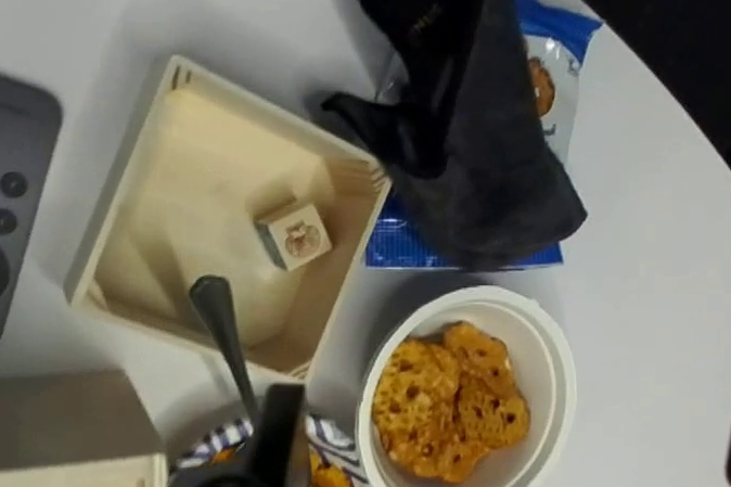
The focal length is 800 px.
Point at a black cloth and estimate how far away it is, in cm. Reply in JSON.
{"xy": [483, 186], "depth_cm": 46.1}
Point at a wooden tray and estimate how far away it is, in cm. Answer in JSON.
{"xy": [232, 158], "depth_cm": 45.6}
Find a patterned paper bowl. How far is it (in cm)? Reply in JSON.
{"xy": [333, 446], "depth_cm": 48.0}
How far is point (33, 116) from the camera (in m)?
0.41
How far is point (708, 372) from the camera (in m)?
0.64
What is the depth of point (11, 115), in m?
0.41
